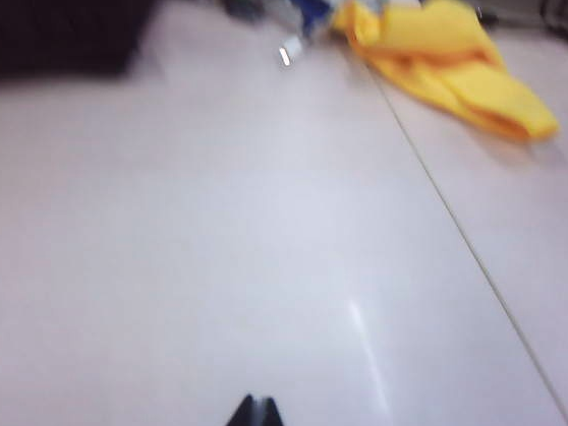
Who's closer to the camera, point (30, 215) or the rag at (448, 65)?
Point (30, 215).
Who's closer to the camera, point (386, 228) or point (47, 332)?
Point (47, 332).
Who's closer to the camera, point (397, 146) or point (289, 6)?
Point (397, 146).
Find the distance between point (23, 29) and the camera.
Approx. 34.7 cm.
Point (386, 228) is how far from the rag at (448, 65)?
Approx. 23.0 cm.
